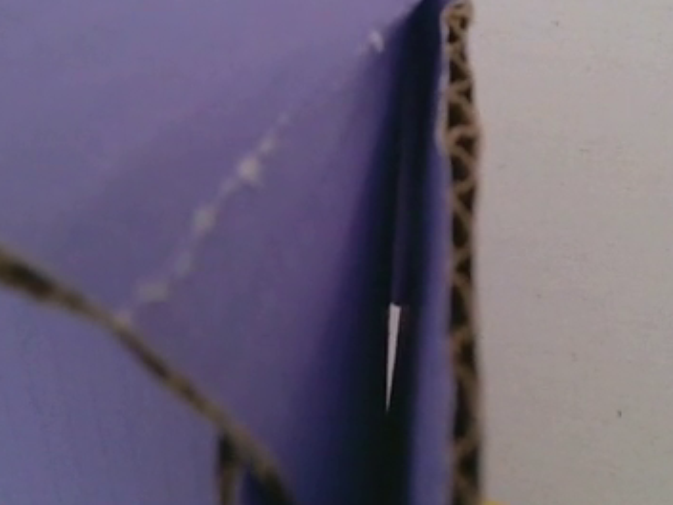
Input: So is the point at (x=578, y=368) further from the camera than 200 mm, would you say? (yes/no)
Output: no
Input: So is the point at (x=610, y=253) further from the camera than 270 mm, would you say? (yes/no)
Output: no
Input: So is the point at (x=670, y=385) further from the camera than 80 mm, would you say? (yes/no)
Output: yes
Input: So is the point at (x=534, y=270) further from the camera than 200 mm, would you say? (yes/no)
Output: no
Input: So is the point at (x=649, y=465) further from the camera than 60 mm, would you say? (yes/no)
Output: yes
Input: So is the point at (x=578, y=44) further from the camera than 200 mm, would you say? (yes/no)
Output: no
